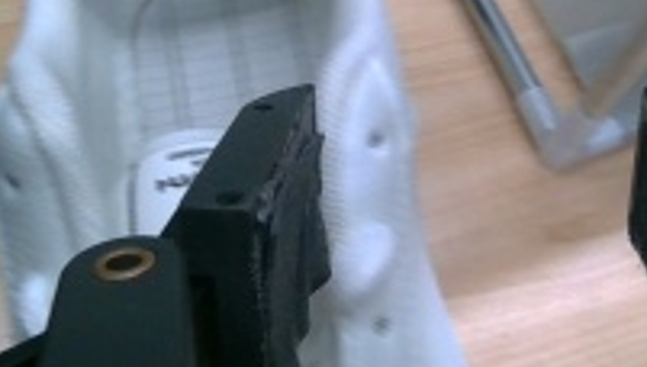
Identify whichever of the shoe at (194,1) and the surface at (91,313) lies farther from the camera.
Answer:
shoe at (194,1)
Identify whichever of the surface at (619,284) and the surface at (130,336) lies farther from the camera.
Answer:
surface at (619,284)
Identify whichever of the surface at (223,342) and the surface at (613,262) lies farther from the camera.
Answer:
surface at (613,262)
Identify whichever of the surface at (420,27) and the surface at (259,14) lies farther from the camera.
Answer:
surface at (420,27)
